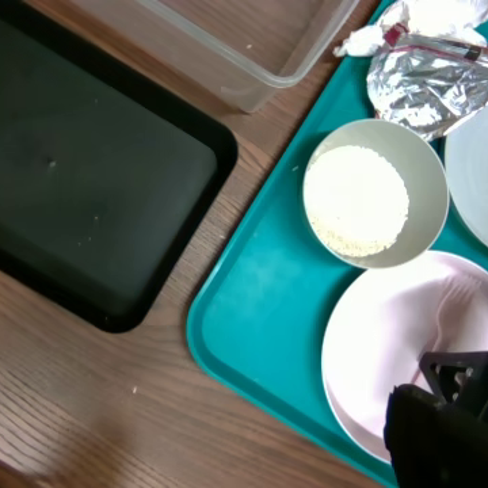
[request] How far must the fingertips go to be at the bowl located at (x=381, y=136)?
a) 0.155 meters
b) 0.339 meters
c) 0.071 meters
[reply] b
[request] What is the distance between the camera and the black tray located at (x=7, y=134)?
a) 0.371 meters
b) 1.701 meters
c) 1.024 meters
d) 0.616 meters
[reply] a
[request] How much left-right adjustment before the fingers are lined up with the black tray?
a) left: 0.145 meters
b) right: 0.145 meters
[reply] a
